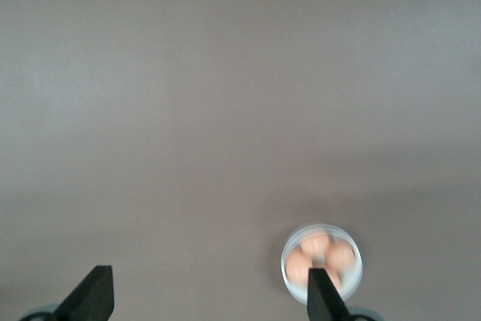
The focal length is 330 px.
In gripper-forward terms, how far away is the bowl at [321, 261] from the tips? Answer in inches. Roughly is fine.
12 inches

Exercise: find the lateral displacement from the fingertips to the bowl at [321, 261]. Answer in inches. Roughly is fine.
right: 6 inches

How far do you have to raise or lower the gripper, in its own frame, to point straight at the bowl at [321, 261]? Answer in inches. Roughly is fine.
down: 5 inches

